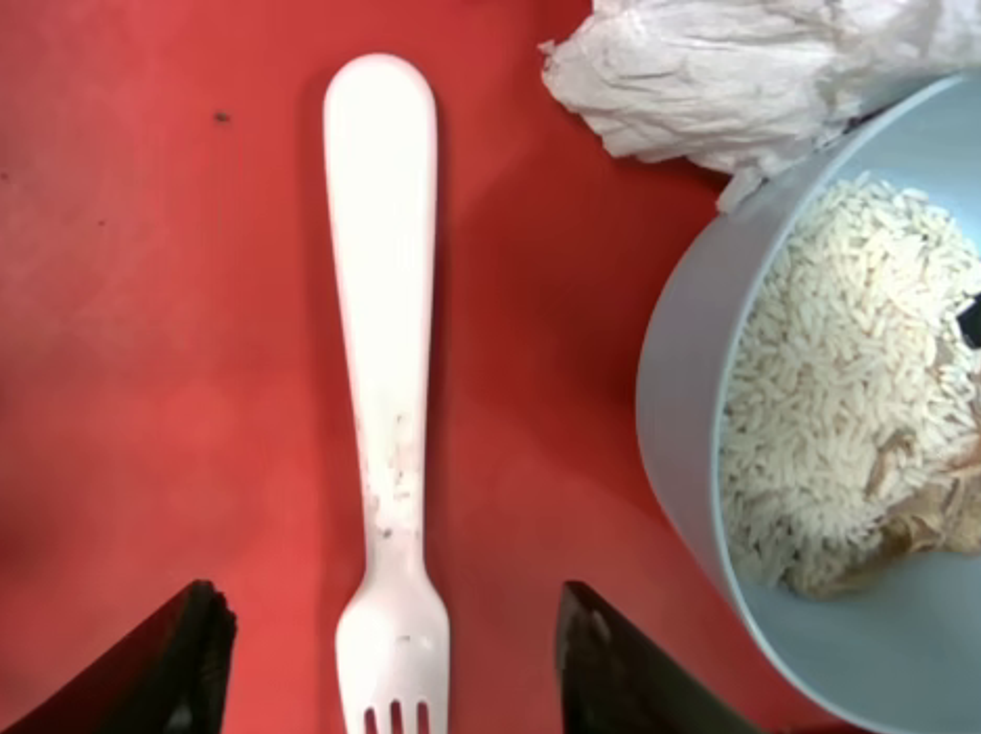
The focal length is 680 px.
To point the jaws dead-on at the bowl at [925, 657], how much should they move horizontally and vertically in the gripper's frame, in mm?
right: 112, down: 42

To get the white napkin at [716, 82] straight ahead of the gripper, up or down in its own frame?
up

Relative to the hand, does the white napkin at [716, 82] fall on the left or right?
right

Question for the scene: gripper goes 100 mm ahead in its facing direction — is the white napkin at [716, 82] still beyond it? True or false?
False.

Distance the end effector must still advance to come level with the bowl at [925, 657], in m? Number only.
0.030

